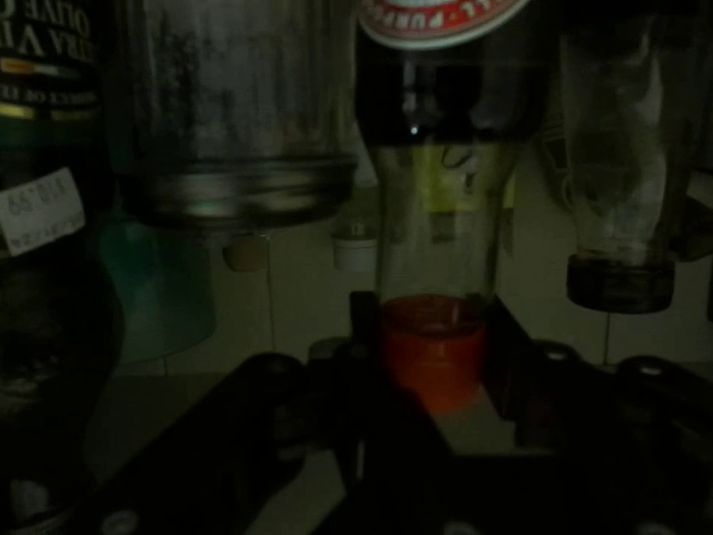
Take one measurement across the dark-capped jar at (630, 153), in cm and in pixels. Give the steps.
True size ~ 4.9 cm
Edge pixels: (567, 148), (695, 160)
Size in pixels = sqrt((695 - 567)**2 + (160 - 148)**2) = 129 px
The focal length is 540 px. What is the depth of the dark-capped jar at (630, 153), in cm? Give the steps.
Distance from the camera = focal length * true size / size in pixels = 540 * 4.9 / 129 = 20.5 cm
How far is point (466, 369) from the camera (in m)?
0.144
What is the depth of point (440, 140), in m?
0.124
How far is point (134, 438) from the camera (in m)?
0.377
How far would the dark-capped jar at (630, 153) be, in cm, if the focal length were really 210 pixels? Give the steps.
Distance from the camera = focal length * true size / size in pixels = 210 * 4.9 / 129 = 8.0 cm
